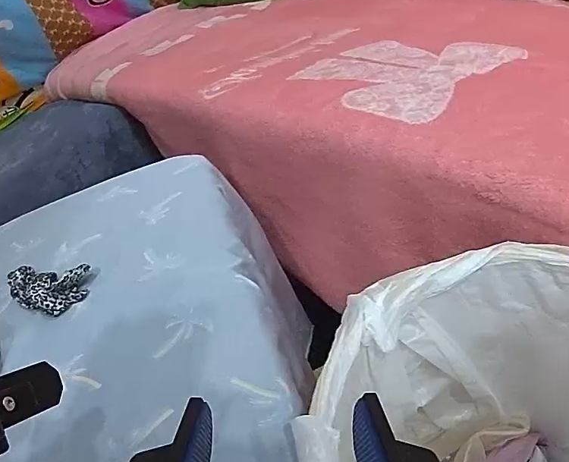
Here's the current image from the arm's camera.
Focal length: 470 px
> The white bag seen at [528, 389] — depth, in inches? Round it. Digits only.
13
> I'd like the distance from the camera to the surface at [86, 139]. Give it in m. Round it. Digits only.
0.80
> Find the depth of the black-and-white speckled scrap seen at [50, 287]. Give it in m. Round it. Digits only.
0.37
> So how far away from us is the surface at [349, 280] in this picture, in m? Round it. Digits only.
0.51
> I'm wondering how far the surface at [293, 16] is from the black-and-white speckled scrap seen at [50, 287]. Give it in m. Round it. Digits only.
0.71
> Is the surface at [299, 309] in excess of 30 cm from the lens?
Yes.
